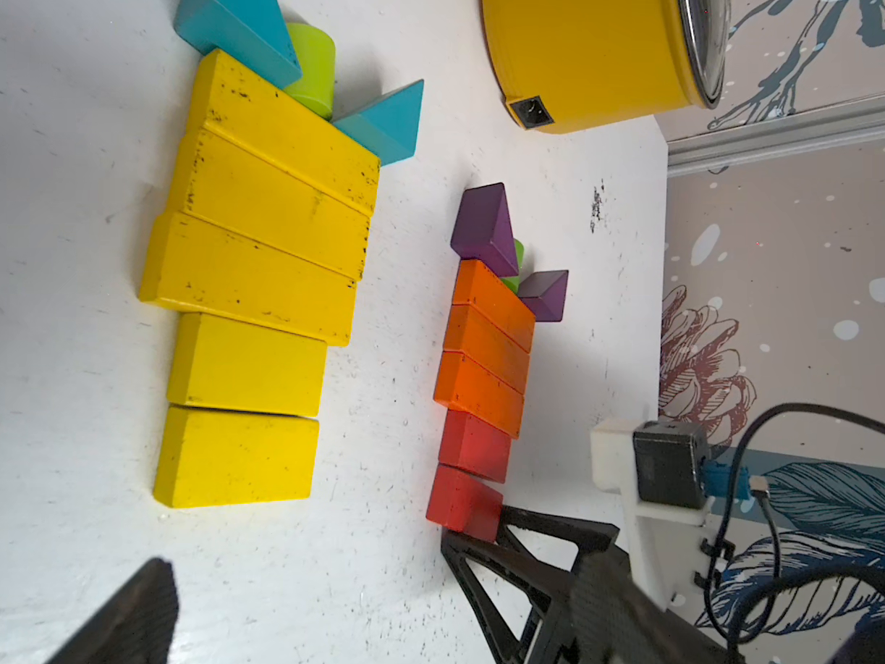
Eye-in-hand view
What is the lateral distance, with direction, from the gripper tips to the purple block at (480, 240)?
right 6.5 centimetres
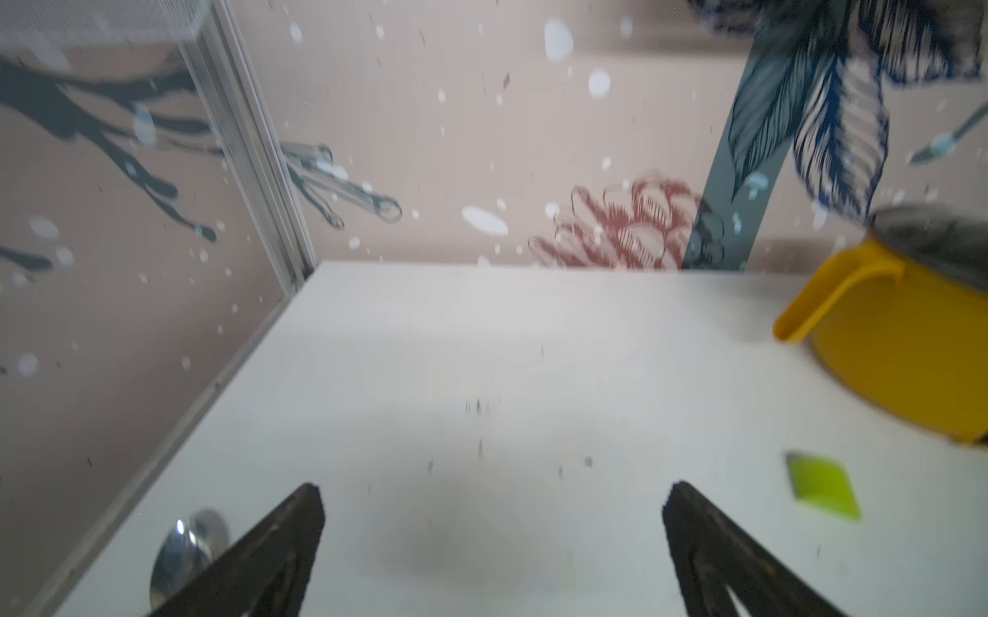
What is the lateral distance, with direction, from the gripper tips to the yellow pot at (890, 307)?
right 31.2 centimetres
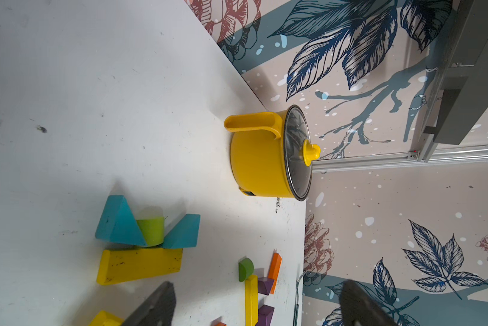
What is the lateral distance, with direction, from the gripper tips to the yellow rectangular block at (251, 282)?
left 1.2 centimetres
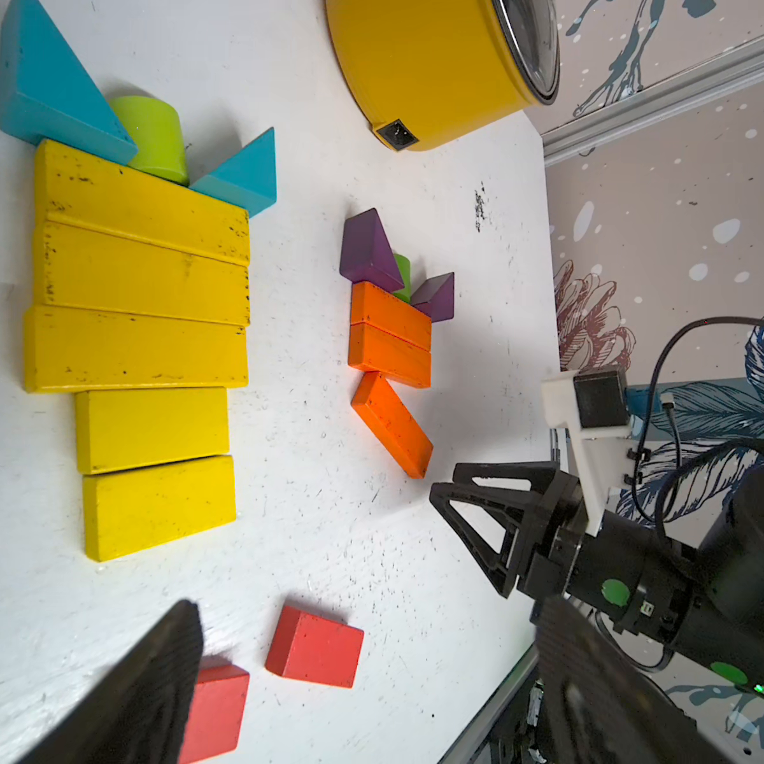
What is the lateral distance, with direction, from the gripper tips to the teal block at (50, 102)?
left 11.1 centimetres
